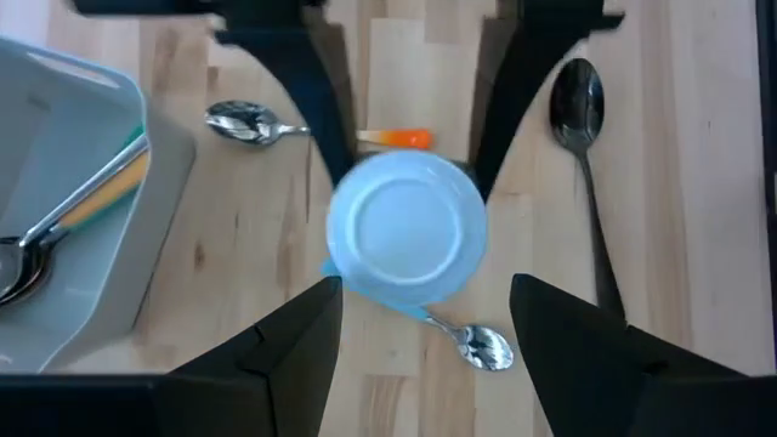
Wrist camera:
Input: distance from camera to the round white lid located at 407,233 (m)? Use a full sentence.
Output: The distance between the lens and the round white lid located at 407,233 is 0.109 meters.
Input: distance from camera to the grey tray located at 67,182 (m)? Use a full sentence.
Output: The distance between the lens and the grey tray located at 67,182 is 0.303 meters.
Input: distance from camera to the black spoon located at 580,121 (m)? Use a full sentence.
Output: The distance between the lens and the black spoon located at 580,121 is 0.294 meters.
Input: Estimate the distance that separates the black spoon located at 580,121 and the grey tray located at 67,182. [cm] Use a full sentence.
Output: The segment joining the black spoon located at 580,121 and the grey tray located at 67,182 has a length of 39.8 centimeters.
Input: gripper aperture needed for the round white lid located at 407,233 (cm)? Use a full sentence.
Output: The true width of the round white lid located at 407,233 is 4.5 centimeters.
